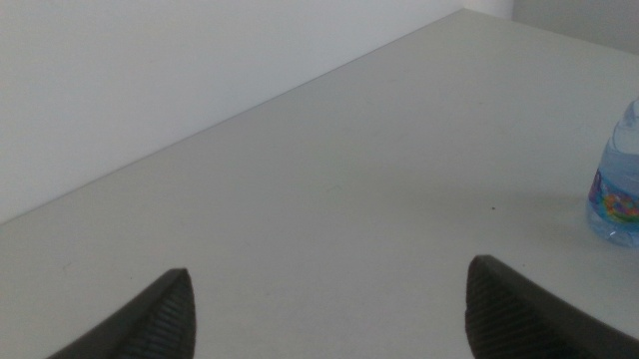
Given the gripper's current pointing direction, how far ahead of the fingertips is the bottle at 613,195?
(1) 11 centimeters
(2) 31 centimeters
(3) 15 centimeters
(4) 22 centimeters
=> 4
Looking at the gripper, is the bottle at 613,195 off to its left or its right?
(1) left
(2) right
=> 2
